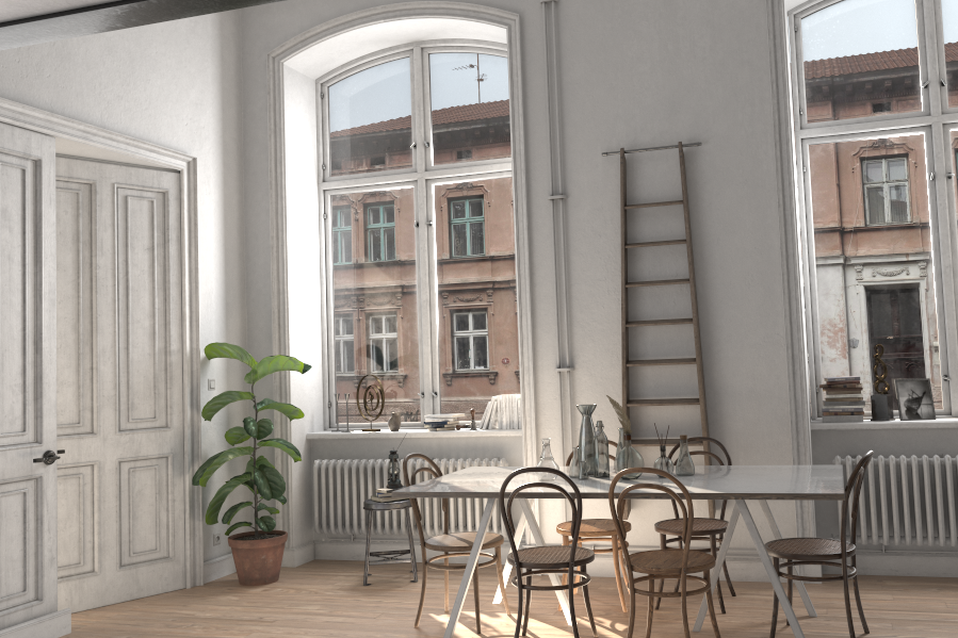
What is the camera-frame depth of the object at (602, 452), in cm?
510.9
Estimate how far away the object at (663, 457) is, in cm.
499.7
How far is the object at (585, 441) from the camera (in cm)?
524.8
